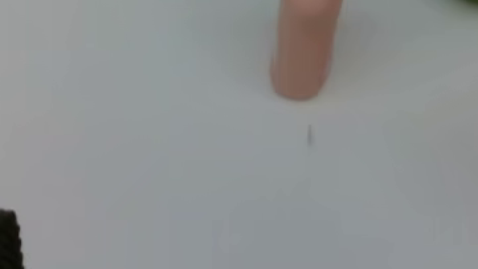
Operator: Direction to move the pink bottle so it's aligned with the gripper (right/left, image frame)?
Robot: left
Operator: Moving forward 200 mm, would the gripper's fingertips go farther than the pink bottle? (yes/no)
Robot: no
